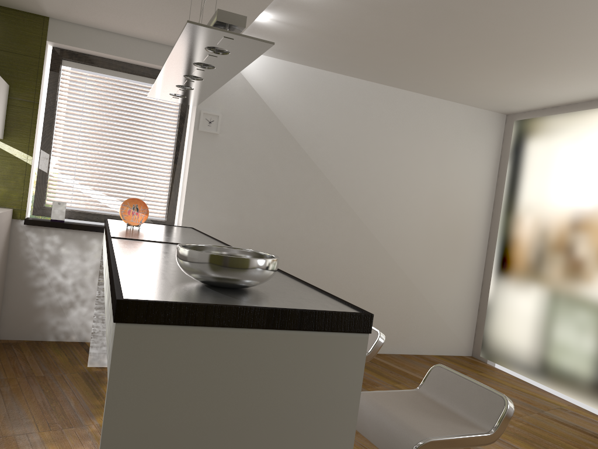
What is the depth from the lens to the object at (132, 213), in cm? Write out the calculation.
Edge pixels: (119, 212), (148, 212)
Physical span across the line of sight ~ 18.8 cm
Apparent span = 148 - 119 = 29 px
Focal length ~ 520 px
Distance from the camera = focal length * physical span / apparent span = 520 * 18.8 / 29 = 337.1 cm
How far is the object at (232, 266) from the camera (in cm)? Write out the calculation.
Edge pixels: (176, 260), (277, 269)
Physical span across the line of sight ~ 31.0 cm
Apparent span = sqrt((277 - 176)**2 + (269 - 260)**2) = 101 px
Distance from the camera = focal length * physical span / apparent span = 520 * 31.0 / 101 = 159.6 cm
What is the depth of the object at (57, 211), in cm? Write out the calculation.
Edge pixels: (59, 201), (57, 221)
Physical span across the line of sight ~ 16.6 cm
Apparent span = sqrt((59 - 57)**2 + (221 - 201)**2) = 20 px
Distance from the camera = focal length * physical span / apparent span = 520 * 16.6 / 20 = 431.6 cm
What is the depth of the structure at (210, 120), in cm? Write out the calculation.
Edge pixels: (199, 120), (220, 124)
Physical span across the line of sight ~ 18.8 cm
Apparent span = sqrt((220 - 199)**2 + (124 - 120)**2) = 21 px
Distance from the camera = focal length * physical span / apparent span = 520 * 18.8 / 21 = 465.5 cm
